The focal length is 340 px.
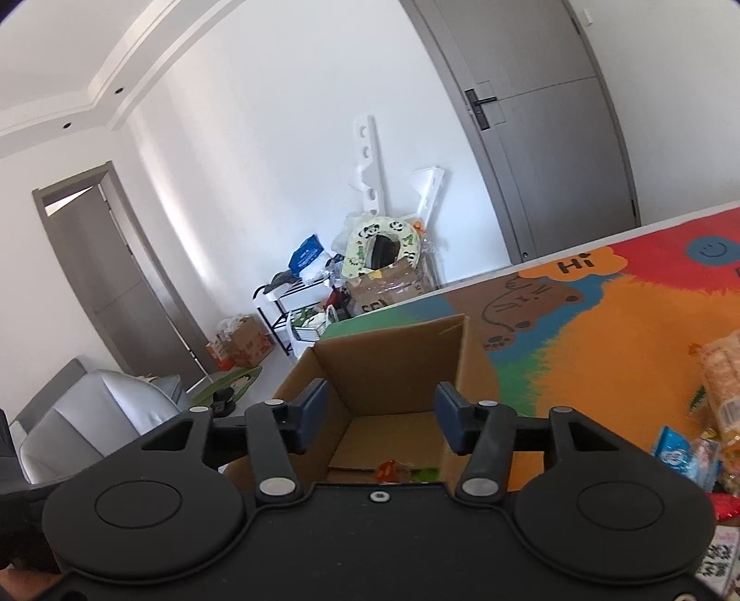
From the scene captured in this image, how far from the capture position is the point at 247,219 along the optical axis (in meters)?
2.12

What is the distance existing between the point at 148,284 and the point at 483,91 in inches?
105.26

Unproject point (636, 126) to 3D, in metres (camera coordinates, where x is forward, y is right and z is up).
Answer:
(1.150, 1.228, 0.857)

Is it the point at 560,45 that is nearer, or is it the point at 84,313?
the point at 560,45

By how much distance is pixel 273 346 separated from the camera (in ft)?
8.31

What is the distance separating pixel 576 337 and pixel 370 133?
168.1 centimetres

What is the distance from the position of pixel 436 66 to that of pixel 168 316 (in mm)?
2577

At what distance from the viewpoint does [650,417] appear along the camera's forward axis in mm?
197

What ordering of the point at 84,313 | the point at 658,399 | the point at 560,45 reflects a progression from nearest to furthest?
the point at 658,399, the point at 560,45, the point at 84,313

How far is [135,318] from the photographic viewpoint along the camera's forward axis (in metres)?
2.19

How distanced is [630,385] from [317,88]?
6.424 feet

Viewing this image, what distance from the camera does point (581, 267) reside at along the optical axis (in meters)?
0.42

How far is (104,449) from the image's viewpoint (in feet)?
1.89

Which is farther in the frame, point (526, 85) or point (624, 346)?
point (526, 85)

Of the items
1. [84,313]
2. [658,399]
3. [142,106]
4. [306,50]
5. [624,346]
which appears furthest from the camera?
[142,106]

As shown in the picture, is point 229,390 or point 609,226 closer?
point 609,226

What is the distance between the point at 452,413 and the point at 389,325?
0.43 meters

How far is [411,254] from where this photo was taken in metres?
1.68

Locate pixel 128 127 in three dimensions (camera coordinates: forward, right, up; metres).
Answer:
(1.921, -1.976, 1.398)

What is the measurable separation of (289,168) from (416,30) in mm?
1082

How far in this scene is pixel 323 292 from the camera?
2.09 metres

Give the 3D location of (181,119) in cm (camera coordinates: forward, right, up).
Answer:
(183.7, -135.7, 127.2)

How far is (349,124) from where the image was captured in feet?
5.56
